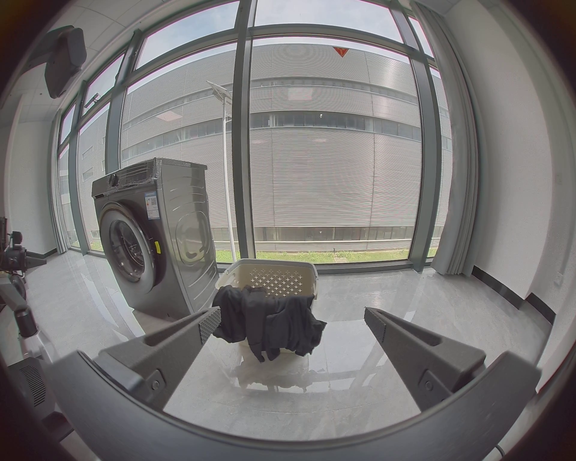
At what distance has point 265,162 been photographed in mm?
1058

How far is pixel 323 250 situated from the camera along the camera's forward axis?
1247 mm

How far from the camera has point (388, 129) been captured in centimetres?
94.8

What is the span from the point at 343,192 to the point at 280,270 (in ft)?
2.480

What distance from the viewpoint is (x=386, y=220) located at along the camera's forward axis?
1.160 meters

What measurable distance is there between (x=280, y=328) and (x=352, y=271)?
3.074 feet

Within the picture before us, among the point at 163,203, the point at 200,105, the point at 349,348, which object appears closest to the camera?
the point at 163,203

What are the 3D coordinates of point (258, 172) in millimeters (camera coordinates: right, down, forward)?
(-218, -423, 1079)

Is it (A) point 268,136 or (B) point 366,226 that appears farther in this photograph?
(B) point 366,226

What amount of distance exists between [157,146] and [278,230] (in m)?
1.313

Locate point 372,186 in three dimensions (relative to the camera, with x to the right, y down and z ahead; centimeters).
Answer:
(64.1, -33.5, 108.7)

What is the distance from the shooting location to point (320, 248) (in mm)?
1243

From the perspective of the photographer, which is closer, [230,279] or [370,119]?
[230,279]

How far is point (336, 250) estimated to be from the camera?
1.245 m

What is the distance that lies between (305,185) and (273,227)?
0.400 metres

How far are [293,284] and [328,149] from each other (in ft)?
3.046

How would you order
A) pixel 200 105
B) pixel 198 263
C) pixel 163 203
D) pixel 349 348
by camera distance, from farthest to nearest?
pixel 200 105 > pixel 198 263 > pixel 349 348 > pixel 163 203

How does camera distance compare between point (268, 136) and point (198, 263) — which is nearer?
point (198, 263)

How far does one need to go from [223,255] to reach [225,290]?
864mm

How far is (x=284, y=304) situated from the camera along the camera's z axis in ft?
1.534

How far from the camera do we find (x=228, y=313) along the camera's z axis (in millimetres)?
465

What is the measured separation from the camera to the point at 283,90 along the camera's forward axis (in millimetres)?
887

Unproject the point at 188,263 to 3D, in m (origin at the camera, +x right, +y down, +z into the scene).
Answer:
(-0.485, 0.162, 0.669)
